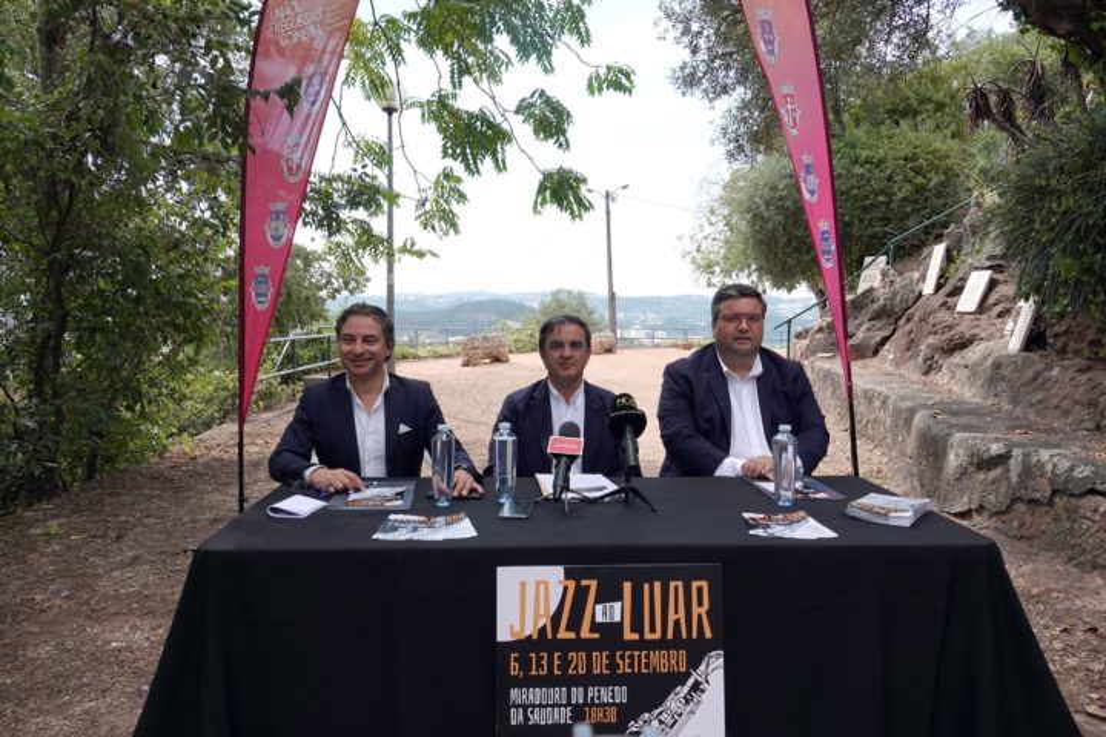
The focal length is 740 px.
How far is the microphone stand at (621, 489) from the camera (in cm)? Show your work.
Edge pixels: (587, 501), (656, 510)
True span ≈ 19.4 cm
Span in the image = √((656 − 587)² + (510 − 501)²) = 70 px
Distance = focal length × true span / span in the image = 740 × 19.4 / 70 = 205.1 cm
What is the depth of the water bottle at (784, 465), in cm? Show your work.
Edge pixels: (783, 424), (787, 506)
True span ≈ 22.8 cm
Span in the image = √((787 − 783)² + (506 − 424)²) = 82 px
Distance = focal length × true span / span in the image = 740 × 22.8 / 82 = 205.8 cm
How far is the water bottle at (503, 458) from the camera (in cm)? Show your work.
Edge pixels: (503, 422), (503, 505)
True span ≈ 23.3 cm
Span in the image = 505 − 422 = 83 px
Distance = focal length × true span / span in the image = 740 × 23.3 / 83 = 207.7 cm
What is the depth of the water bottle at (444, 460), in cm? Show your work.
Edge pixels: (443, 423), (440, 506)
True span ≈ 22.8 cm
Span in the image = √((443 − 440)² + (506 − 423)²) = 83 px
Distance = focal length × true span / span in the image = 740 × 22.8 / 83 = 203.3 cm
